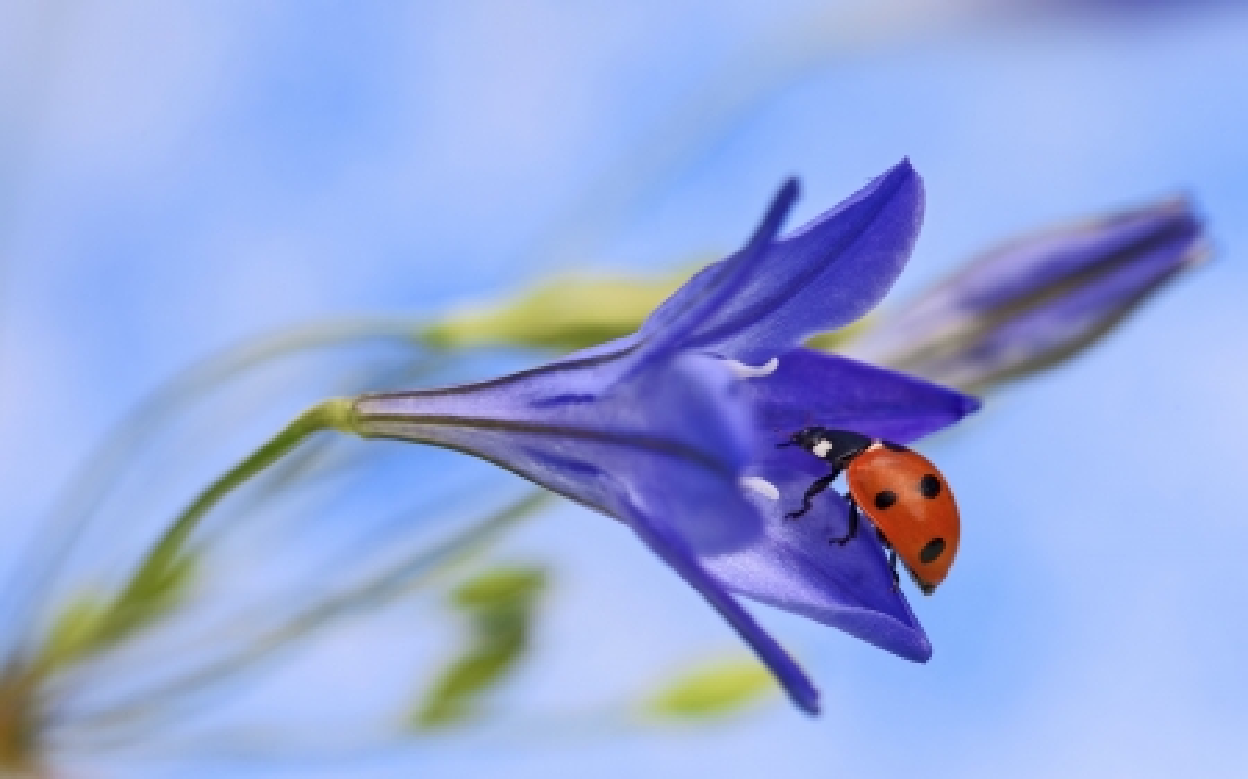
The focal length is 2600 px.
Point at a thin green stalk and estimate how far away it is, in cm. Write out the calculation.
Position in the image: (320, 614)
Endpoints: (76, 730), (547, 497)
Size in the image = √((547 − 76)² + (730 − 497)²) = 525 px
Actual size ≈ 2.8 cm
Distance from the camera = focal length × actual size / size in the image = 2600 × 2.8 / 525 = 13.9 cm
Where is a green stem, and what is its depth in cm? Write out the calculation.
Position in the image: (228, 483)
Endpoints: (106, 619), (350, 400)
Size in the image = √((350 − 106)² + (619 − 400)²) = 328 px
Actual size ≈ 1.3 cm
Distance from the camera = focal length × actual size / size in the image = 2600 × 1.3 / 328 = 10.3 cm
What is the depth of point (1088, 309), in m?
0.134
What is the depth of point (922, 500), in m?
0.102
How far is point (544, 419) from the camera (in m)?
0.099
